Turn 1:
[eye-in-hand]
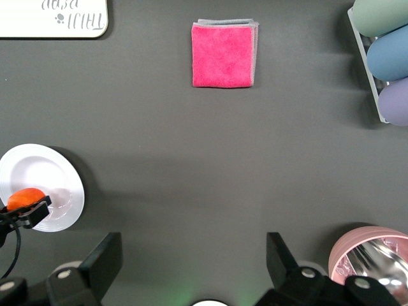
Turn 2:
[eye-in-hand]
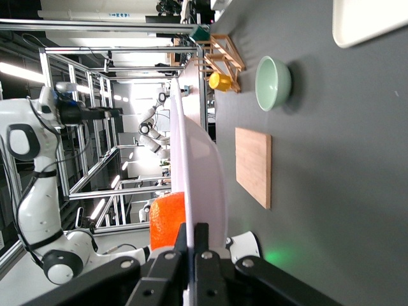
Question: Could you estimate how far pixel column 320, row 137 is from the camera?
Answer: 51.9 cm

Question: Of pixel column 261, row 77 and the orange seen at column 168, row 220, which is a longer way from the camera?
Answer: pixel column 261, row 77

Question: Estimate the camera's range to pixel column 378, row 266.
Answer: 38.8 cm

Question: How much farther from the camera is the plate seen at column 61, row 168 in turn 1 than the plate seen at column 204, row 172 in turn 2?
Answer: 40.0 cm

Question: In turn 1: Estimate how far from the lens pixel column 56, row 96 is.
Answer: 54.5 cm

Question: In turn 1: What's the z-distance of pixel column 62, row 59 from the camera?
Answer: 52.4 cm

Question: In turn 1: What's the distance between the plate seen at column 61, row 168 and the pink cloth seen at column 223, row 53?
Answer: 44.6 cm

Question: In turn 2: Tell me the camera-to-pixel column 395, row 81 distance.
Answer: 34.4 cm

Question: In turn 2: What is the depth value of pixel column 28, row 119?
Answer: 70.4 cm

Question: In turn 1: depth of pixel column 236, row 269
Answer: 58.8 cm

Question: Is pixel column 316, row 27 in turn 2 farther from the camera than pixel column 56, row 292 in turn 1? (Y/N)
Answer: Y

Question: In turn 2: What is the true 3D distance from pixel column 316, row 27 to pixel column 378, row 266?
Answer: 46.0 cm

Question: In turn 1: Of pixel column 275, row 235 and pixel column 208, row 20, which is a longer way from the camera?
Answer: pixel column 208, row 20

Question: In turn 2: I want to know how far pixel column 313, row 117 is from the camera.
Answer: 53.4 cm

